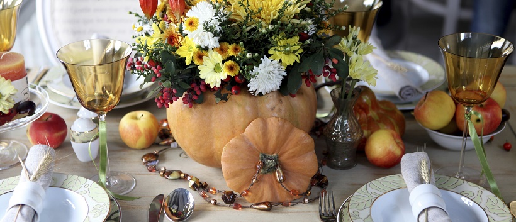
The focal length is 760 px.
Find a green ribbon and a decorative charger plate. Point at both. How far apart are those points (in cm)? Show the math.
Green ribbon: at (482, 151), depth ≈ 118.4 cm
Decorative charger plate: at (69, 96), depth ≈ 146.8 cm
Offset across the image ≈ 71.7 cm
Depth offset = 146.8 − 118.4 = 28.4 cm
Total distance = √(offset across the image² + depth offset²) = √(71.7² + 28.4²) = 77.1 cm
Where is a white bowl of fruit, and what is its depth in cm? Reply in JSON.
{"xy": [453, 117], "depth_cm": 130.4}
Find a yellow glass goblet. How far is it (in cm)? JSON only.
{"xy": [99, 92], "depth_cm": 113.6}
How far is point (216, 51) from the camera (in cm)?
111.8
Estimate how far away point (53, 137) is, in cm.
130.9
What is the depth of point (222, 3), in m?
1.11
